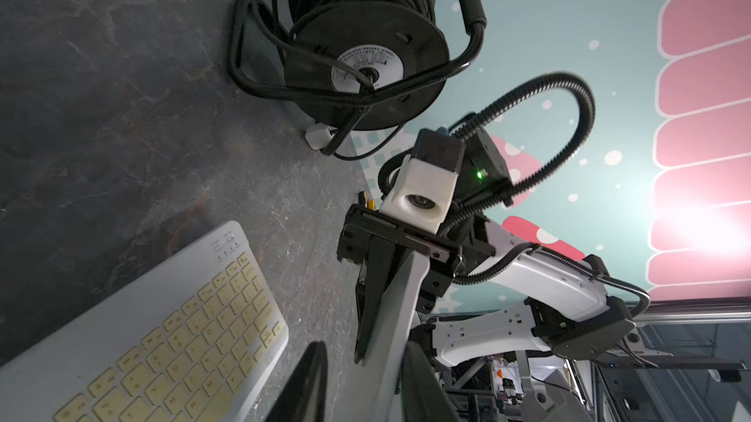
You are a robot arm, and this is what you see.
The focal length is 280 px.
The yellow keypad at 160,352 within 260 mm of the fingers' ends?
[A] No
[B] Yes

[B] Yes

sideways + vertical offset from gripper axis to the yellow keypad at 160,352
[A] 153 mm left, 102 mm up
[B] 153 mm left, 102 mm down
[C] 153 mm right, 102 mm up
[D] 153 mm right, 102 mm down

[B] 153 mm left, 102 mm down

